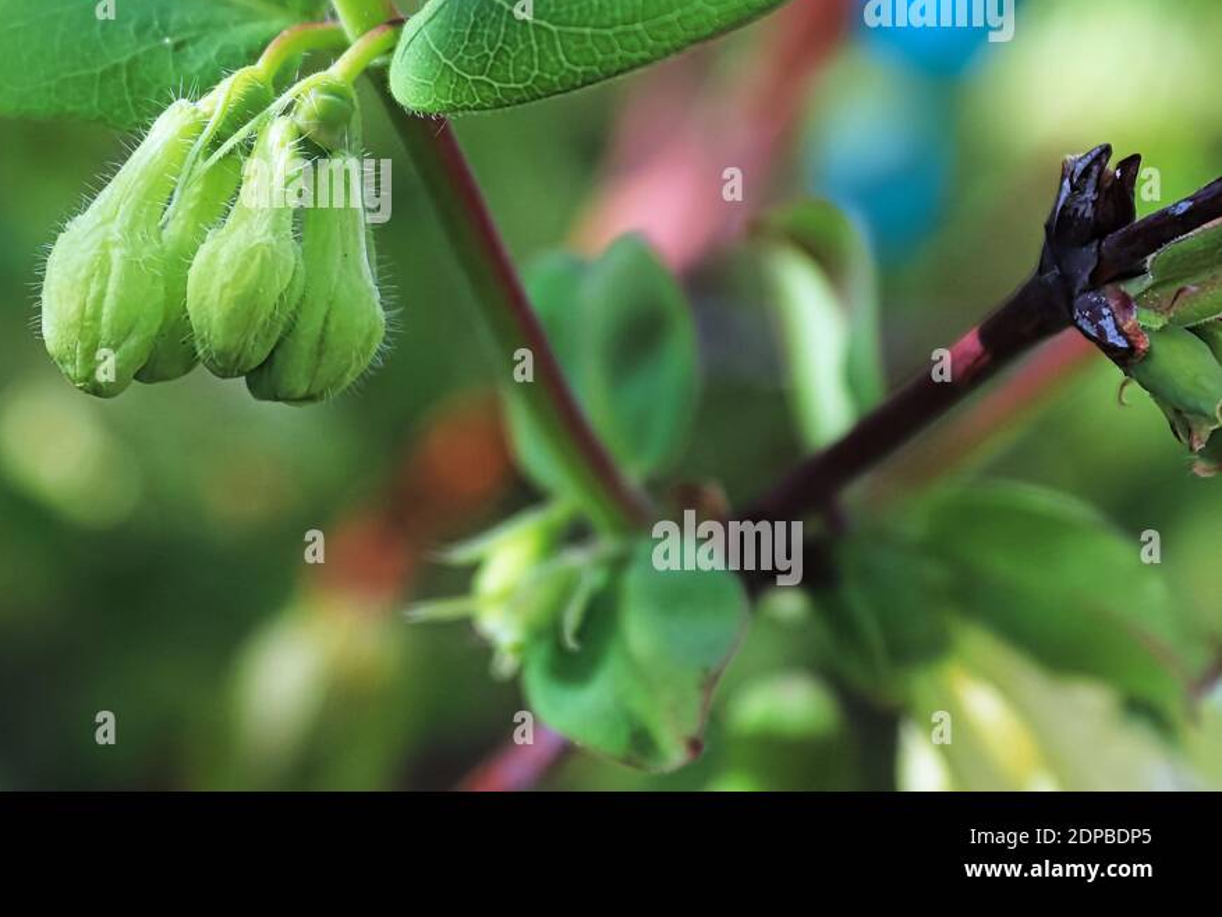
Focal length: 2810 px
distance from the cluster of flower buds at 220,251 to the green flower bud at 116,265 is roughly 0.6 centimetres
Seen from the camera, the green flower bud at 116,265 lies at a depth of 15.1 centimetres.
Along the camera's viewing axis, the cluster of flower buds at 220,251 is 14.8 centimetres out.
From where the picture was taken, the green stem at 414,137 is about 15.8 centimetres away.
The direct distance between the green stem at 414,137 and the spot at 335,339 works out to 1.4 centimetres.
The depth of the spot at 661,14 is 15.3 centimetres.
